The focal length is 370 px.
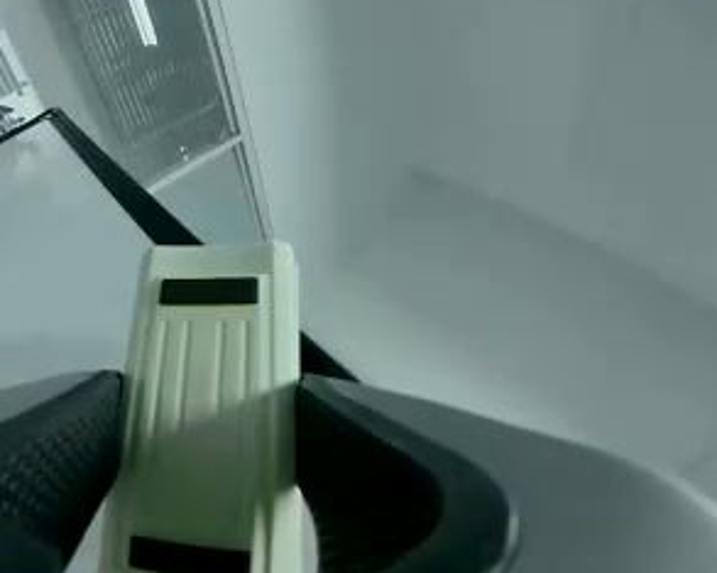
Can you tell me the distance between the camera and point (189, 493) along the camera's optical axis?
0.086m

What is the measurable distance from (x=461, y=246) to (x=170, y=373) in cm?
255.0

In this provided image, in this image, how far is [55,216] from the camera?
0.201 metres

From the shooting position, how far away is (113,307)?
166mm

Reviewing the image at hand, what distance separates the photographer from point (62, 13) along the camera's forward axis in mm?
597

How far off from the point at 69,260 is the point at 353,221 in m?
2.202

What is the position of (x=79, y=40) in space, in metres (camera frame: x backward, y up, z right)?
(-0.678, 0.684, -0.742)

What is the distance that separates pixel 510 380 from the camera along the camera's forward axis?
6.886 feet

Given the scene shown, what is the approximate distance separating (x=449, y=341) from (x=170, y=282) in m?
2.208

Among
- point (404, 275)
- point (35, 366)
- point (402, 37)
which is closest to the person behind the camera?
point (35, 366)

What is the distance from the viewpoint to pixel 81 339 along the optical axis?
0.153 meters

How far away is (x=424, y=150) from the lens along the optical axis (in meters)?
2.573

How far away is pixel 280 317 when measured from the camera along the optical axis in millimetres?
107

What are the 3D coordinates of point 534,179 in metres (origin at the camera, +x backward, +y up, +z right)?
(-2.213, 0.577, 1.069)

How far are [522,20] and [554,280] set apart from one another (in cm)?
145.4

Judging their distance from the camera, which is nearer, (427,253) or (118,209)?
(118,209)

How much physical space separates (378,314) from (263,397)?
7.263 feet

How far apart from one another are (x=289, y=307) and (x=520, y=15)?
83.13 inches

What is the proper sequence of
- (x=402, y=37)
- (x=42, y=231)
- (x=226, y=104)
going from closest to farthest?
(x=42, y=231) < (x=226, y=104) < (x=402, y=37)

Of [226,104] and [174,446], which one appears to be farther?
[226,104]

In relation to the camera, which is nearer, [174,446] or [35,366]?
[174,446]

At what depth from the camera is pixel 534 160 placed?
7.015ft

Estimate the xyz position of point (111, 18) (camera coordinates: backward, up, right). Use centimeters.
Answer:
(-71.4, 77.0, -66.4)
